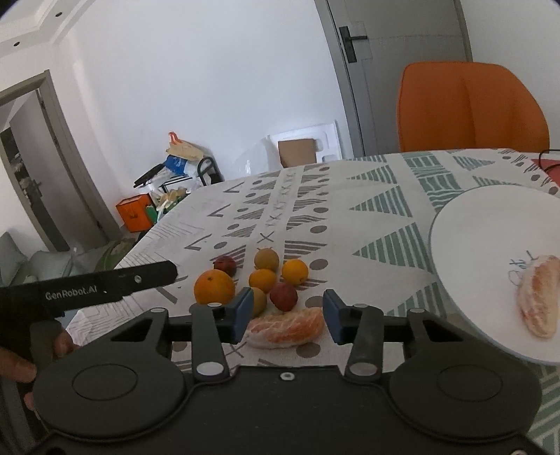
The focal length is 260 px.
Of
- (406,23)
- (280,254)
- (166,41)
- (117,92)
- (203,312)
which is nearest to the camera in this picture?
(203,312)

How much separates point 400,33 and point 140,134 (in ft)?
6.81

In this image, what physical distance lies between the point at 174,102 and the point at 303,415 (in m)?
2.07

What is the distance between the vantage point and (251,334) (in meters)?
0.19

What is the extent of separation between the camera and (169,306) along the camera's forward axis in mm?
264

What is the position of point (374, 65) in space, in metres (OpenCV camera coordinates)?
(0.506, -0.971, 1.246)

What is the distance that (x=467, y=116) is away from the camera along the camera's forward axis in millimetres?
533

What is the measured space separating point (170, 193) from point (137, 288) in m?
1.91

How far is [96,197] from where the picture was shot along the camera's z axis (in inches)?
84.31

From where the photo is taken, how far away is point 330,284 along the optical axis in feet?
0.76

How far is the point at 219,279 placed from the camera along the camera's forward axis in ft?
0.77

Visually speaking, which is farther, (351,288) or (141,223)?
(141,223)

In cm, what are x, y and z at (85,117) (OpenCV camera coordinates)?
(-199.0, -111.8, 179.6)

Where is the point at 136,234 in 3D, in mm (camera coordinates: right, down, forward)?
(-1523, 32, 2309)

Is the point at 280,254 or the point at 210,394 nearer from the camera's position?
the point at 210,394

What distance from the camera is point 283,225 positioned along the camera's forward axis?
0.32 m

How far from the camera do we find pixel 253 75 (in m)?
1.45

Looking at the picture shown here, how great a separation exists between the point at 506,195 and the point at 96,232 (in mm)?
3213

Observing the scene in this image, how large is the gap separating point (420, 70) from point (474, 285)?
617 mm

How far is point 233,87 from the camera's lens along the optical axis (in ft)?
4.99

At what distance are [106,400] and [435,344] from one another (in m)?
0.09

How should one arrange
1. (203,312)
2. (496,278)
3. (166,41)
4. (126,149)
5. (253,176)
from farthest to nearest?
(126,149)
(166,41)
(253,176)
(496,278)
(203,312)

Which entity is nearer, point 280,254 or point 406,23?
point 280,254
